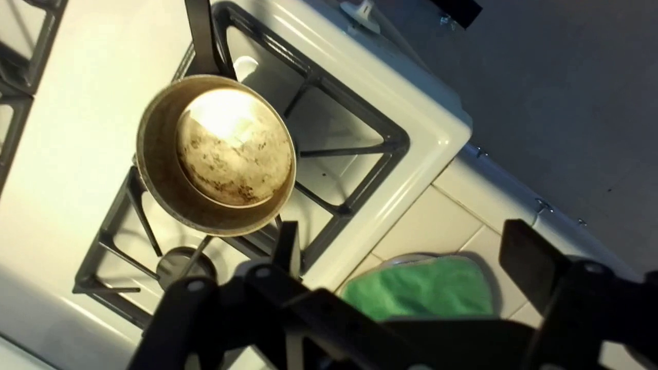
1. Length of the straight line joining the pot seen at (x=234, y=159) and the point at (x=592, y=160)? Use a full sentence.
The estimated distance from the point at (x=592, y=160) to the pot seen at (x=234, y=159) is 54.9 in.
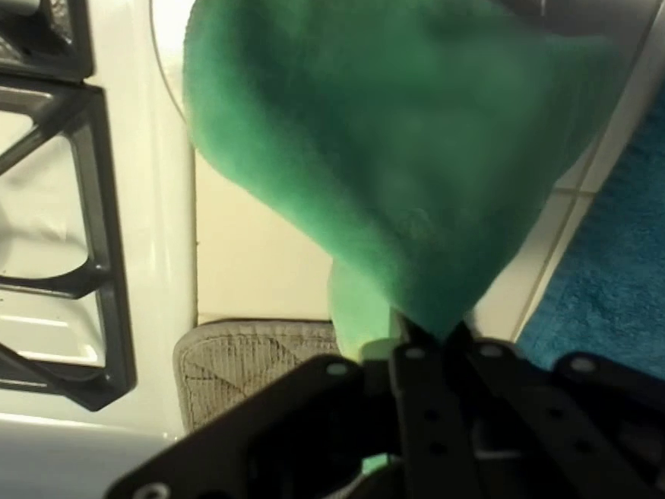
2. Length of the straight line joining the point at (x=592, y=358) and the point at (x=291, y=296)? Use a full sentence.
The estimated distance from the point at (x=291, y=296) to the point at (x=592, y=358) is 9.0 in.
